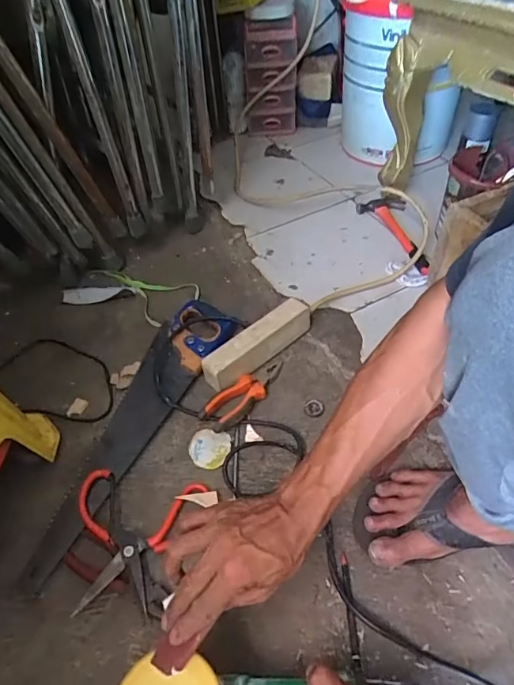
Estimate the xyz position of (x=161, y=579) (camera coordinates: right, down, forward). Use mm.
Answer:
(-112, 279, 541)

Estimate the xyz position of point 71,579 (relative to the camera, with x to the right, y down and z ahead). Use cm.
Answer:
(-22.2, 28.3, 55.0)

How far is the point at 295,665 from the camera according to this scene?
0.490 meters

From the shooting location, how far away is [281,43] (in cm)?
113.7

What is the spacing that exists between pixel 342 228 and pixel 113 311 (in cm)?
48.9

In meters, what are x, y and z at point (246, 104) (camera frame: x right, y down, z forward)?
(-0.028, -0.621, 1.202)

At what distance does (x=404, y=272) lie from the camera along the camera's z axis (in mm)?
847

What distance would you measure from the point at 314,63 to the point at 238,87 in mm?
225

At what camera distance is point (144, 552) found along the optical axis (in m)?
0.560

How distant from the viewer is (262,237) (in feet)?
3.157

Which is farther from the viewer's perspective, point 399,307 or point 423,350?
point 399,307

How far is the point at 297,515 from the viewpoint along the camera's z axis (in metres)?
0.423

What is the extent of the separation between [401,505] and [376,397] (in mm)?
217

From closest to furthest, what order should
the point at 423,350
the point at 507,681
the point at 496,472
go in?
the point at 496,472, the point at 423,350, the point at 507,681

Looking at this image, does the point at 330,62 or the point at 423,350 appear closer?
the point at 423,350

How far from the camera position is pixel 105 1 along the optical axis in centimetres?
62.8

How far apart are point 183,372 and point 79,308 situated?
10.53 inches

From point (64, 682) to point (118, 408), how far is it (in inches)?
13.19

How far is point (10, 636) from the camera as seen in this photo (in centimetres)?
52.1

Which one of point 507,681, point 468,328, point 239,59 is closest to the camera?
point 468,328

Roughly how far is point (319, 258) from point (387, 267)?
0.427ft

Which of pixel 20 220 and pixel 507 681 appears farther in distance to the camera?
pixel 20 220

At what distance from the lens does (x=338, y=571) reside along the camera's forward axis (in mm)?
541
